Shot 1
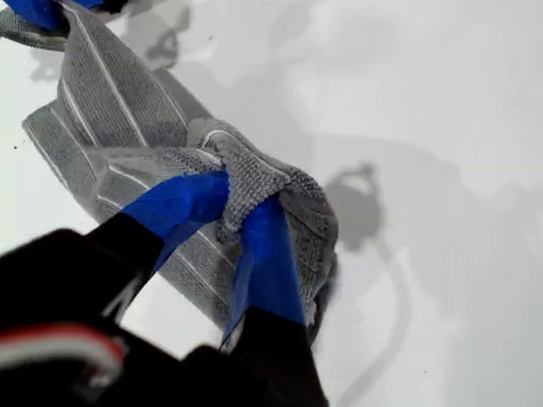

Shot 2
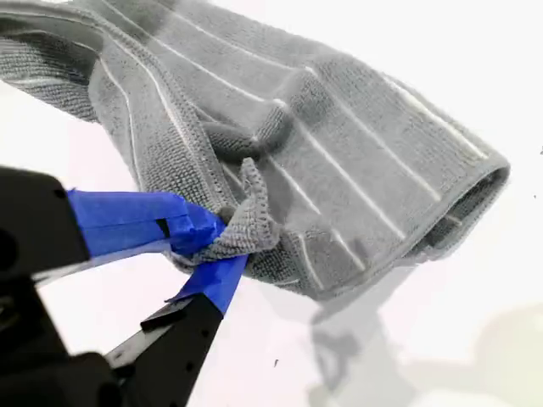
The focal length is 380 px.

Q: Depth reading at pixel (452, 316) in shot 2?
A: 0.20 meters
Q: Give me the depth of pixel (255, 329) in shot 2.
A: 0.26 meters
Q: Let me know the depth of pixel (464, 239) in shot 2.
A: 0.20 meters
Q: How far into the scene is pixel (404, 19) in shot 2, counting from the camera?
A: 0.21 meters
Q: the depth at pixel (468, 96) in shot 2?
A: 0.19 meters
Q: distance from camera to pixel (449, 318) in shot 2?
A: 0.20 meters
